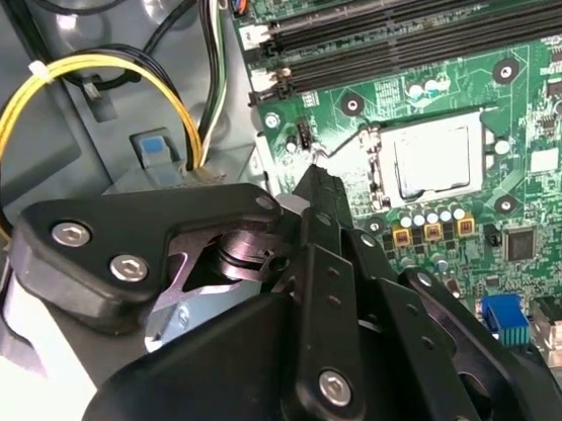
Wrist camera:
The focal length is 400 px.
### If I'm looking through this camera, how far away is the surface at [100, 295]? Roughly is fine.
0.07 metres.

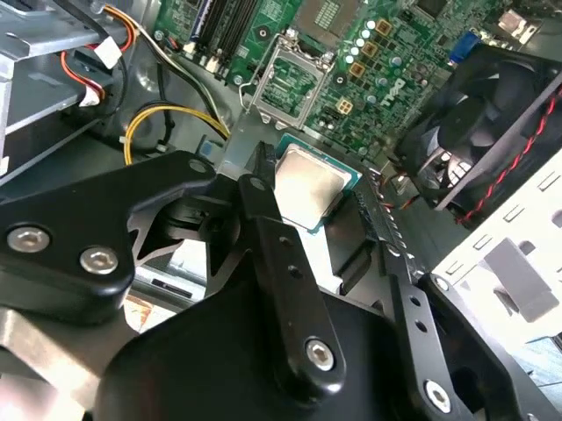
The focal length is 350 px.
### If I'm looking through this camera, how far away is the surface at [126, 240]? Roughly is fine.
0.07 metres.

